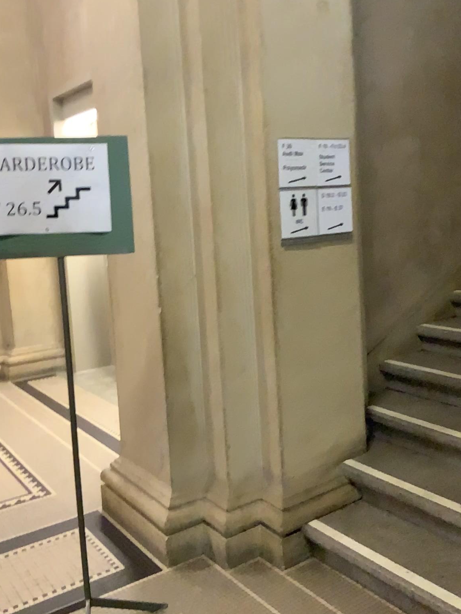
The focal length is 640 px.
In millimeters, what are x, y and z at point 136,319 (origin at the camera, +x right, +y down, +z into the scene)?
(-420, 55, 2880)

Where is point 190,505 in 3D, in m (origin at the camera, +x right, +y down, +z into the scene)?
(-0.18, 0.91, 2.99)

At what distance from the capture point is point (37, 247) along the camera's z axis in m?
2.17

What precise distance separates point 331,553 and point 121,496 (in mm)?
1093

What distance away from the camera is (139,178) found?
2.85 metres

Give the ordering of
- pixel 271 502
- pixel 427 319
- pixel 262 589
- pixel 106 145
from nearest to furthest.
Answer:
pixel 106 145
pixel 262 589
pixel 271 502
pixel 427 319

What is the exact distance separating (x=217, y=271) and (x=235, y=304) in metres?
0.17

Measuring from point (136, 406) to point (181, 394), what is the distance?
9.2 inches

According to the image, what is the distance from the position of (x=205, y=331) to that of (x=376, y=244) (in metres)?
1.23

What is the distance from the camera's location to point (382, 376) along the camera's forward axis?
354 cm

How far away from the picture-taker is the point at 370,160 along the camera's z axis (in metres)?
3.44

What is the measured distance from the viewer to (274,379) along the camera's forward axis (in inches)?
112

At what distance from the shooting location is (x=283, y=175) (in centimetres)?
271

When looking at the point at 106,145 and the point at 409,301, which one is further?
the point at 409,301

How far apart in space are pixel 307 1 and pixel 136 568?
8.38ft

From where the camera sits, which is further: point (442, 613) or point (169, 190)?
point (169, 190)

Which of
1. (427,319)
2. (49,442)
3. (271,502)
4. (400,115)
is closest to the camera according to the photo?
(271,502)

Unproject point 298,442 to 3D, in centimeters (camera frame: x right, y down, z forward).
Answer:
(30, 60, 289)

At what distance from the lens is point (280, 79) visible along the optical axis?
2664mm

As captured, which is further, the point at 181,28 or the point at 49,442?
the point at 49,442

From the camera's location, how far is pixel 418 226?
3.76m

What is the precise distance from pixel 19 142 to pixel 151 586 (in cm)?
184

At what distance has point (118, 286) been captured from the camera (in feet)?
10.1
